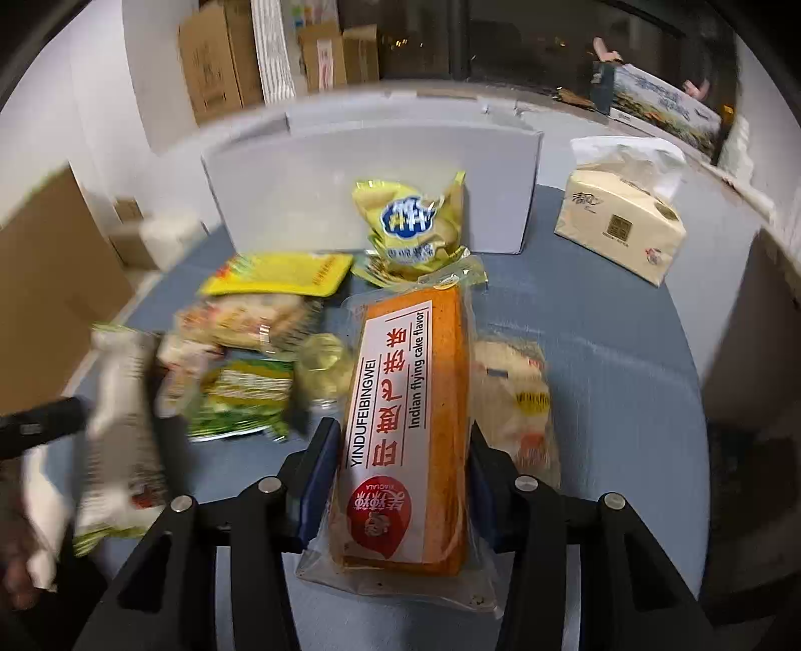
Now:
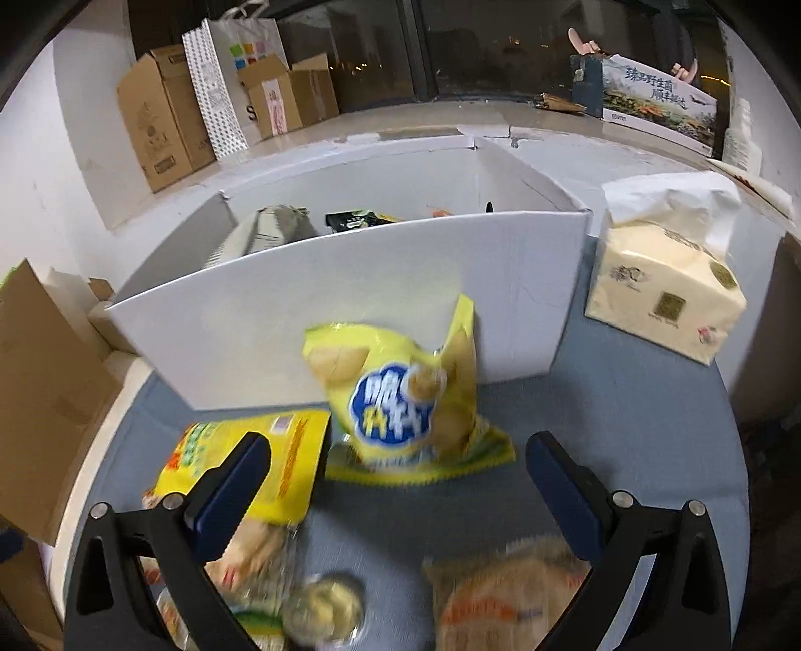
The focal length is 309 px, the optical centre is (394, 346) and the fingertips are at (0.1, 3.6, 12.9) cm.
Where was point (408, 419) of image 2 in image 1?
[418, 219]
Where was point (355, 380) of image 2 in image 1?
[385, 204]
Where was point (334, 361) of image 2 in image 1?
[373, 196]
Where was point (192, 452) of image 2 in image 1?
[245, 267]
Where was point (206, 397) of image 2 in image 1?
[255, 243]
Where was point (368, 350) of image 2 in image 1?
[396, 192]
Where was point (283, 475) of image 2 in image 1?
[318, 274]
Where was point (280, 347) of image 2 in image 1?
[331, 199]
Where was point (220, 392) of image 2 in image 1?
[270, 238]
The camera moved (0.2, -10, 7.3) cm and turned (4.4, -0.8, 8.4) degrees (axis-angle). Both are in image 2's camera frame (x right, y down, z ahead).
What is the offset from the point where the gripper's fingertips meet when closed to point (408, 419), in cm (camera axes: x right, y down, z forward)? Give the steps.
Same point in image 1: (418, 219)
Lens distortion: too large to triangulate
Depth ≈ 12.3 cm
Right of the camera = (x − centre x) × depth ÷ focal length = (408 − 394) × 12.3 ÷ 309 = 0.6 cm
Down from the camera = (y − centre y) × depth ÷ focal length = (419 − 346) × 12.3 ÷ 309 = 2.9 cm
Offset = (right, down, depth) − fingertips = (0.6, 2.9, 12.3) − (0.1, 3.6, 12.9) = (0.5, -0.7, -0.6) cm
Between the fingers? yes
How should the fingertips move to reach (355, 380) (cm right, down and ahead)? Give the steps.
Same point in image 1: (385, 204)
Lens distortion: too large to triangulate
Depth ≈ 14.0 cm
Right of the camera = (x − centre x) × depth ÷ focal length = (355 − 394) × 14.0 ÷ 309 = -1.8 cm
Down from the camera = (y − centre y) × depth ÷ focal length = (380 − 346) × 14.0 ÷ 309 = 1.5 cm
Offset = (right, down, depth) − fingertips = (-1.8, 1.5, 14.0) − (0.1, 3.6, 12.9) = (-1.9, -2.1, 1.1) cm
Between the fingers? no
